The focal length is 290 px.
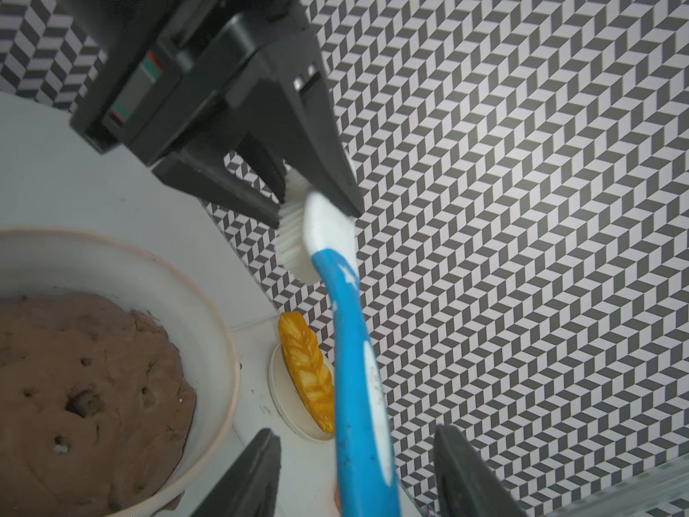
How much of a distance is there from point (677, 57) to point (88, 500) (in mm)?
795

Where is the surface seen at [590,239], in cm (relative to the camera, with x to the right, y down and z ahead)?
(40.3, -2.9, 49.2)

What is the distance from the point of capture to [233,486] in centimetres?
6.3

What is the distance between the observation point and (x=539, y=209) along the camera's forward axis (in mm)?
502

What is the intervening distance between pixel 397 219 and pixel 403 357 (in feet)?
0.876

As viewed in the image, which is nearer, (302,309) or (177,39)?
(177,39)

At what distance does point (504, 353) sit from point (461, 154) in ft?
1.161

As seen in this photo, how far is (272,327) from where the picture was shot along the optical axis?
0.621 metres

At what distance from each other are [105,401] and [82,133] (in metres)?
0.203

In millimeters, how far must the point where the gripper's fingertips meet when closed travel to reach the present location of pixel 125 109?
129

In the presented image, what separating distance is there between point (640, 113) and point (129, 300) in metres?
0.710

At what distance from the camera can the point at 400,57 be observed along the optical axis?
0.522 m

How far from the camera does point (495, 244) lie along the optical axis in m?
0.531

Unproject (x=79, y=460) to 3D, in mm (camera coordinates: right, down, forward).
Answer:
(-183, 130, 189)

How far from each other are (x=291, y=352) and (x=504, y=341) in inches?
15.80

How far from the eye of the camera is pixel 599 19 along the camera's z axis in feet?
1.453

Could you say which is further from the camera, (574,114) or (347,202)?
(574,114)

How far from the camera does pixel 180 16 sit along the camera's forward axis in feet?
0.278

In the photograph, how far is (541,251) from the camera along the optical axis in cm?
51.6

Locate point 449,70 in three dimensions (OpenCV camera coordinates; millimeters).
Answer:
(177, -295, 504)

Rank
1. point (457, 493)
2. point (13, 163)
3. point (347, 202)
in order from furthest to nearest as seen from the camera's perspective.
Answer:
point (13, 163)
point (347, 202)
point (457, 493)

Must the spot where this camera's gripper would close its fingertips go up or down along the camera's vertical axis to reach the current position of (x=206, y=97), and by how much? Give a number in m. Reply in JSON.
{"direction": "up", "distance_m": 0.103}

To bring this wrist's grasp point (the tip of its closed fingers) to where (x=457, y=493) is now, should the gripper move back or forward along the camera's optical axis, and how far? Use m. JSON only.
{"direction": "back", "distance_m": 0.020}

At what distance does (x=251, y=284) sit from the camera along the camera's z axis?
659 mm

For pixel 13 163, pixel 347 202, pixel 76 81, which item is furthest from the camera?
pixel 76 81

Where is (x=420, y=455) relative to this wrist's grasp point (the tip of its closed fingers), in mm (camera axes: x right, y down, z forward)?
(162, 341, 526)

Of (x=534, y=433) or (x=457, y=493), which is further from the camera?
(x=534, y=433)
